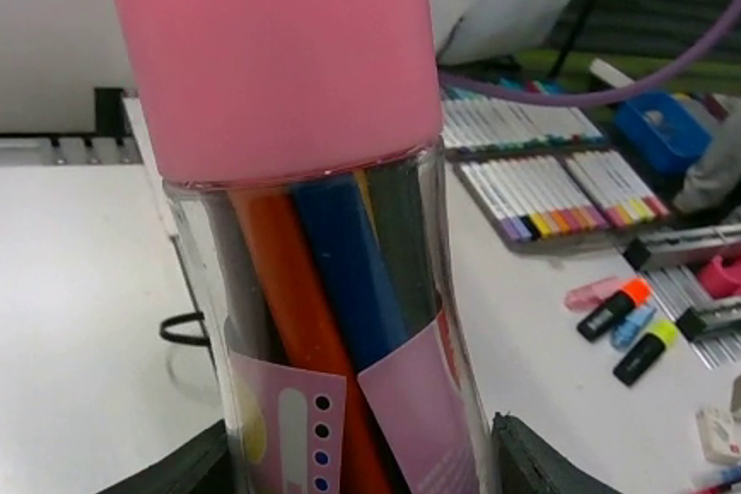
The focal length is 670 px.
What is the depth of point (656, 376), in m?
0.689
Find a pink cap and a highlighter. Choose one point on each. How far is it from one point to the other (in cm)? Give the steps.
Pink cap: at (282, 52), depth ~ 7.8 cm
Highlighter: at (635, 291), depth ~ 72.4 cm
Offset across the image ~ 27.0 cm
Depth offset = 72.4 - 7.8 = 64.6 cm
Total distance = sqrt(offset across the image**2 + depth offset**2) = sqrt(27.0**2 + 64.6**2) = 70.0 cm
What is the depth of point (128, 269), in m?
0.564
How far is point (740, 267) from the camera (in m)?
0.854
